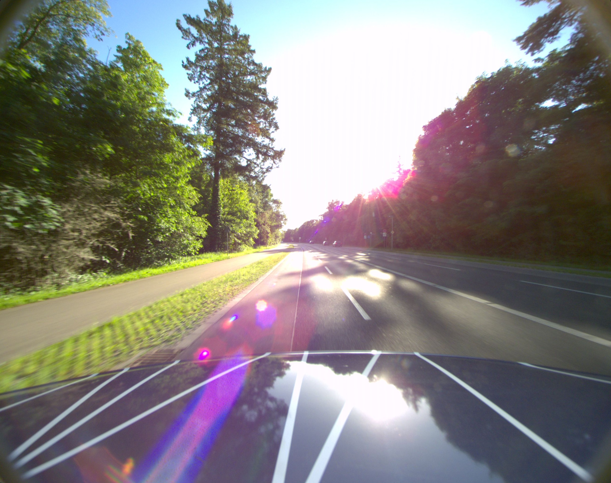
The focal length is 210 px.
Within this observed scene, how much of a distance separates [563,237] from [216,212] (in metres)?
28.7

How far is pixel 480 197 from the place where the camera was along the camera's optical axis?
18.6 meters

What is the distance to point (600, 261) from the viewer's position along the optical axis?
1180 cm

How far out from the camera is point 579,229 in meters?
13.1

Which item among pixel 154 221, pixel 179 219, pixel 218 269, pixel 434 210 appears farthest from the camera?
pixel 434 210

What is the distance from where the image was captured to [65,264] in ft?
24.5

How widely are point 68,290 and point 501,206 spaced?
93.8 feet

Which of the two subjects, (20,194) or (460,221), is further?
(460,221)

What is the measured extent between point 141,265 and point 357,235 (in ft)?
182

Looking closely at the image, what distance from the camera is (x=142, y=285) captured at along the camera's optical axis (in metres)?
8.38

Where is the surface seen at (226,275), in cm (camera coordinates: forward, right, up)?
(1011, -379, -150)

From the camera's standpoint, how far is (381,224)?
48586 millimetres

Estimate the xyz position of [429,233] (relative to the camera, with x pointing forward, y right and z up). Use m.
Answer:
(27.79, 15.95, 1.37)

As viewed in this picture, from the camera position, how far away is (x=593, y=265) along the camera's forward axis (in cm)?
1199

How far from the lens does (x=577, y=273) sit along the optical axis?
9.46 m

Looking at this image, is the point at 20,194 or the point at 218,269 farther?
the point at 218,269

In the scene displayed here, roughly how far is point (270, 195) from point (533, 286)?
64.7 metres

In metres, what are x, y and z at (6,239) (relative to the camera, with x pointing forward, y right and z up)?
(5.96, -8.33, 0.11)

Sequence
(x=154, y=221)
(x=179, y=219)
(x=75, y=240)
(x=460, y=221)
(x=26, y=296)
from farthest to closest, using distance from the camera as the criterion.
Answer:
(x=460, y=221), (x=179, y=219), (x=154, y=221), (x=75, y=240), (x=26, y=296)

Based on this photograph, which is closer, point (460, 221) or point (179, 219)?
point (179, 219)

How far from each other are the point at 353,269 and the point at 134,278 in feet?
34.3

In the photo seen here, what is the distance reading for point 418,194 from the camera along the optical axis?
24154 mm

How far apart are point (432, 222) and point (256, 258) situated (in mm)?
19388
